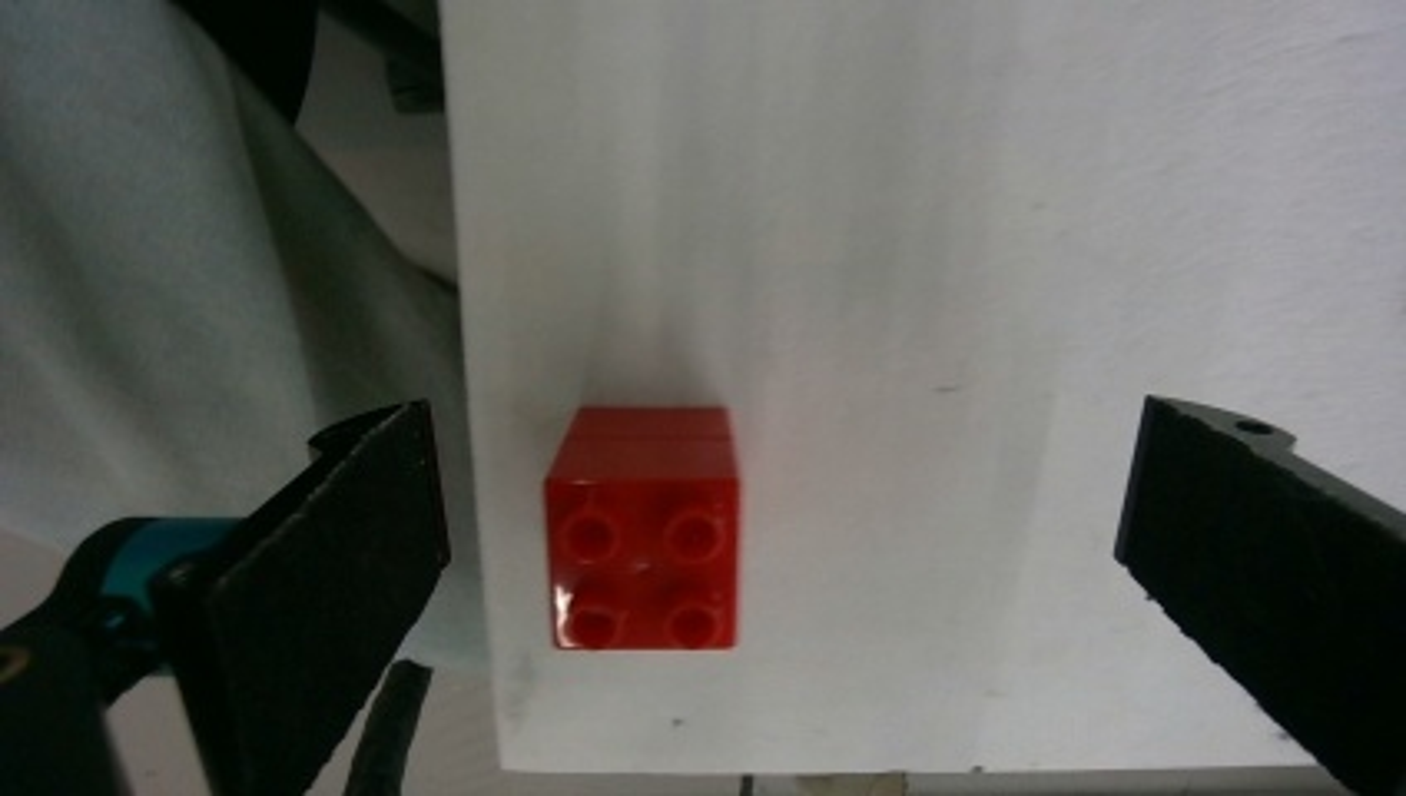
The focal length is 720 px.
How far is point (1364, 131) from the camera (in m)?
0.142
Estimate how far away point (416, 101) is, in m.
0.638
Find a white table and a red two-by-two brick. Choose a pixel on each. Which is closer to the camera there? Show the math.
White table: pixel (996, 250), depth ≈ 14.3 cm
Red two-by-two brick: pixel (644, 529), depth ≈ 11.4 cm
Comparison: 11.4 < 14.3
Closer to the camera: red two-by-two brick
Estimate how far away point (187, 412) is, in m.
0.232
